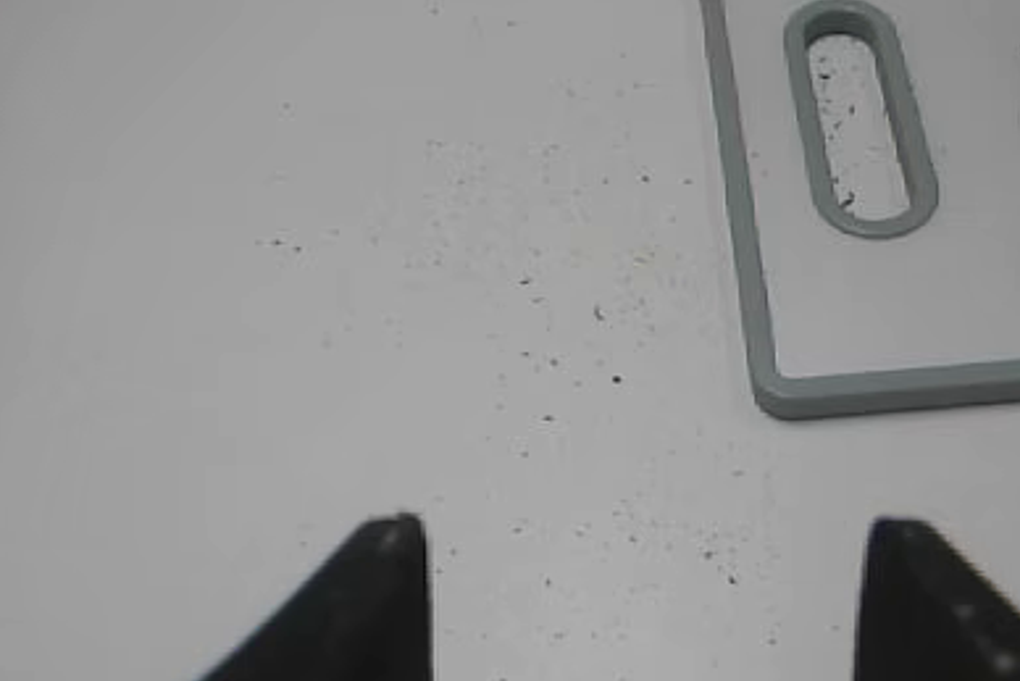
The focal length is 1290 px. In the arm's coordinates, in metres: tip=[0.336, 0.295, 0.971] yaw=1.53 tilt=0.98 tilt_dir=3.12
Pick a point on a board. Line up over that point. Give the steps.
Board: pixel (1008, 285)
Going straight down, the gripper lands: below the picture
Error right in the picture ≈ 0.107 m
Error up in the picture ≈ 0.182 m
Picture right, in the arm's axes = (cos(yaw), sin(yaw)) = (cos(1.53), sin(1.53)) = (0.041, 0.999)
Picture up, in the arm's axes = (-sin(yaw), cos(yaw)) = (-0.999, 0.041)
Move = error right × picture right + error up × picture up = 0.107 × (0.041, 0.999) + 0.182 × (-0.999, 0.041) = (-0.177, 0.114) m
New position = tip + move = (0.336, 0.295) + (-0.177, 0.114) = (0.159, 0.409) m
Distance to move = √((-0.177)² + 0.114²) = 0.211 m
Lined up before moving (within 0.02 m)? 0.211 ≥ 0.02, so no
